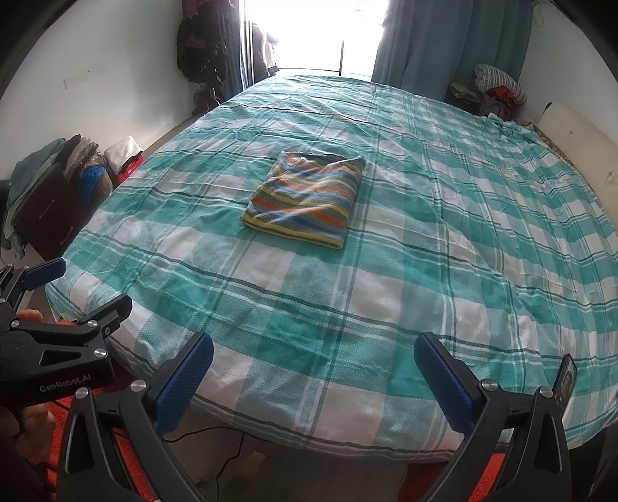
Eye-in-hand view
Input: Does the camera see pixel (374, 219) at a greater distance than pixel (197, 302)?
Options: No | Yes
Output: Yes
Input: Roughly how far is pixel (362, 216) from pixel (374, 219) in the actual scene?
Options: 1.1 centimeters | 4.2 centimeters | 2.2 centimeters | 0.6 centimeters
Output: 2.2 centimeters
Input: Is pixel (362, 216) more in the foreground than pixel (258, 134)?
Options: No | Yes
Output: Yes
Input: Pick the nearer of pixel (187, 176) and pixel (126, 245).
Options: pixel (187, 176) | pixel (126, 245)
Output: pixel (126, 245)
Input: distance camera pixel (246, 198)
Options: 66.5 centimeters | 45.0 centimeters
Output: 45.0 centimeters
Input: Not the pixel distance, the real one: how far is pixel (246, 198) from pixel (258, 134)?
Options: 14.9 centimeters | 29.9 centimeters
Output: 29.9 centimeters
